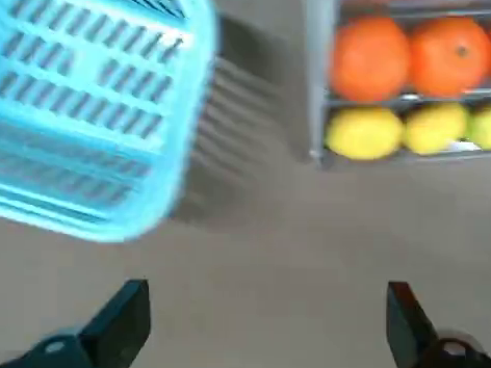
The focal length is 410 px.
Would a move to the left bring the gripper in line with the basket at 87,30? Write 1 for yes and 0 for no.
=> 1
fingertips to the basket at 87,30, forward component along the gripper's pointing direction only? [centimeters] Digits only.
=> 33
